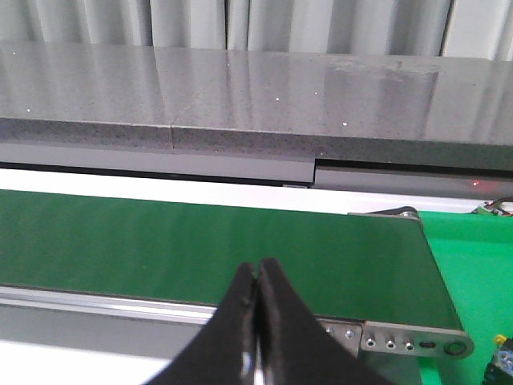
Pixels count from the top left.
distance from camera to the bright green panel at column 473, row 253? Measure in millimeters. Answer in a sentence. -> The depth is 472 millimetres.
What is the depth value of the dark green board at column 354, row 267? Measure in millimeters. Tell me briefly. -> Somewhere near 356 millimetres.
